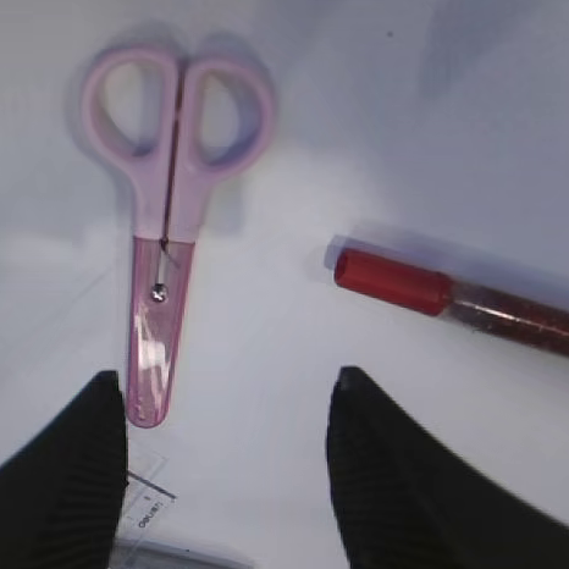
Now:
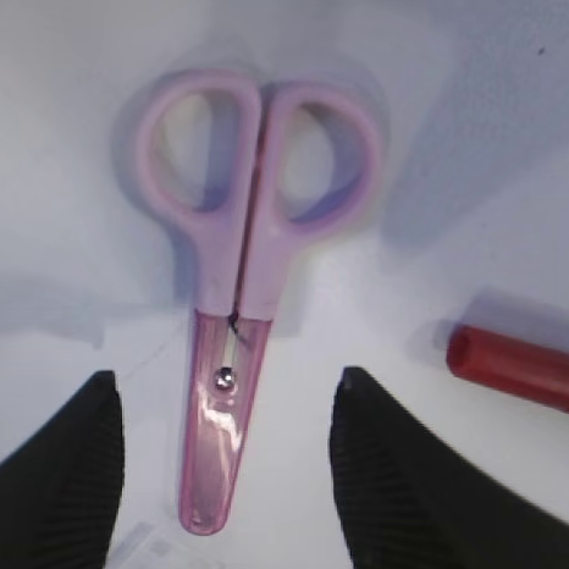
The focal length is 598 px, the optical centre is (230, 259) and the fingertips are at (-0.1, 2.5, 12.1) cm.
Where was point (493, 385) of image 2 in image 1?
[368, 293]
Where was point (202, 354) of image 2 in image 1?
[139, 271]
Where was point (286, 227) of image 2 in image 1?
[202, 168]
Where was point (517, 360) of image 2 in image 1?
[384, 273]
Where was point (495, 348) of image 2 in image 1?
[369, 266]
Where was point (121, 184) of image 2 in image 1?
[70, 134]
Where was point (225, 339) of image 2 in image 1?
[158, 258]
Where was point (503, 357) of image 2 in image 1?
[374, 270]
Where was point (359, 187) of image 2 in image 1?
[257, 137]
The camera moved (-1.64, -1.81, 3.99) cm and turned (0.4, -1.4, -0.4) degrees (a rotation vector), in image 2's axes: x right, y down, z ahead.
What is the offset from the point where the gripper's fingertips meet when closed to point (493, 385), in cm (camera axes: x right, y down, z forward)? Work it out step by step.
Same point in image 1: (368, 293)
Lens distortion: small
With the camera's turn undone = (368, 293) rotated by (-0.4, 1.4, 0.4) degrees = (383, 298)
Parallax in x = 383 - 493 = -110 px
Pixels from centre = 383 - 230 = 153 px
Depth = (focal length * move right - pixels from centre * move ahead) / parallax = (598 * (-1.64) - 153 * 3.99) / (-110) = (-980.72 - 610.47) / (-110) = -1591.19 / (-110) = 14.5 cm
Right of the camera = (x - centre x) * depth / focal length = (493 - 230) * 14.5 / 598 = 6.4 cm
Down from the camera = (y - centre y) * depth / focal length = (385 - 259) * 14.5 / 598 = 3.1 cm
Offset = (right, down, depth) - fingertips = (6.4, 3.1, 14.5) - (-0.1, 2.5, 12.1) = (6.5, 0.6, 2.4) cm
Between the fingers? no
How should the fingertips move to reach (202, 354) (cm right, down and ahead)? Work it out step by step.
Same point in image 1: (139, 271)
Lens distortion: small
With the camera's turn undone = (139, 271) rotated by (-0.4, 1.4, 0.4) degrees = (154, 275)
Parallax in y = 275 - 354 = -79 px
Pixels from centre = 275 - 259 = 16 px
Depth = (focal length * move down - pixels from centre * move ahead) / parallax = (598 * (-1.81) - 16 * 3.99) / (-79) = (-1082.38 - 63.84) / (-79) = -1146.22 / (-79) = 14.5 cm
Right of the camera = (x - centre x) * depth / focal length = (202 - 230) * 14.5 / 598 = -0.7 cm
Down from the camera = (y - centre y) * depth / focal length = (354 - 259) * 14.5 / 598 = 2.3 cm
Offset = (right, down, depth) - fingertips = (-0.7, 2.3, 14.5) - (-0.1, 2.5, 12.1) = (-0.6, -0.2, 2.4) cm
Between the fingers? no
